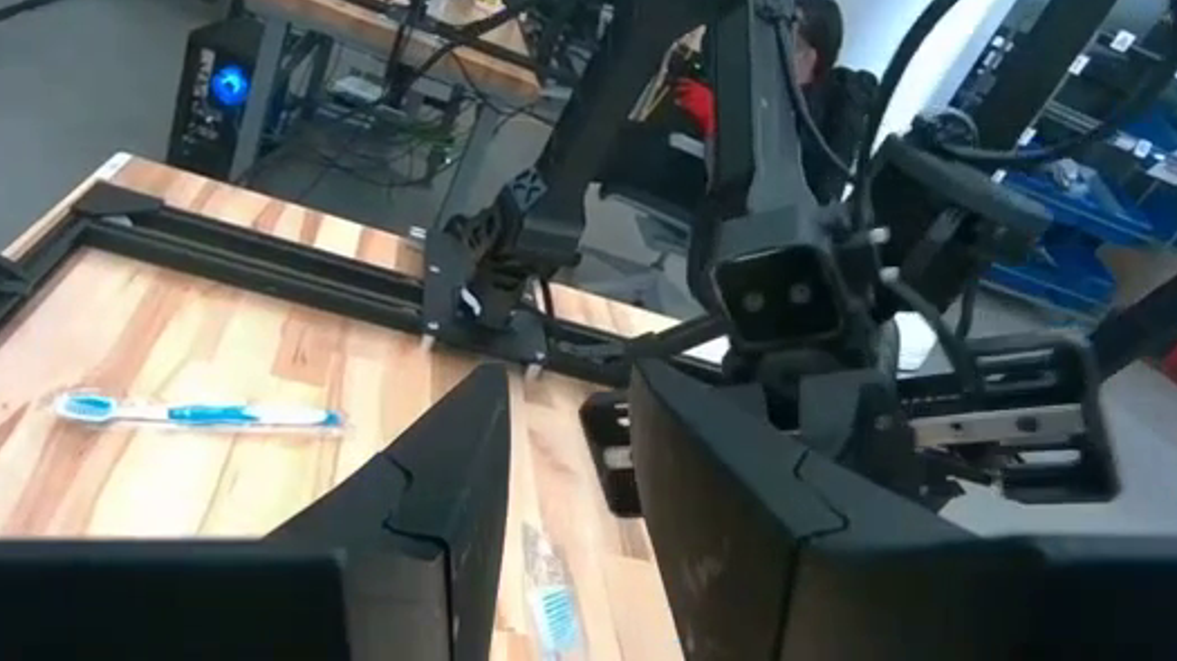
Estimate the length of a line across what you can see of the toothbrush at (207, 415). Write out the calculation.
Actual size ≈ 18.8 cm
Edge pixels: (54, 406), (341, 423)
Size in the image = √((341 − 54)² + (423 − 406)²) = 288 px
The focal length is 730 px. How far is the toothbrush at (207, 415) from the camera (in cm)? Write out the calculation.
Distance from the camera = focal length × actual size / size in the image = 730 × 18.8 / 288 = 47.7 cm
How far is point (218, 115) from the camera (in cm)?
234.4
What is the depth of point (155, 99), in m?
2.918
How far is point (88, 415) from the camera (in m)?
0.469
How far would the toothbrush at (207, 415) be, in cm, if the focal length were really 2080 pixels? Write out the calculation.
Distance from the camera = focal length × actual size / size in the image = 2080 × 18.8 / 288 = 135.8 cm
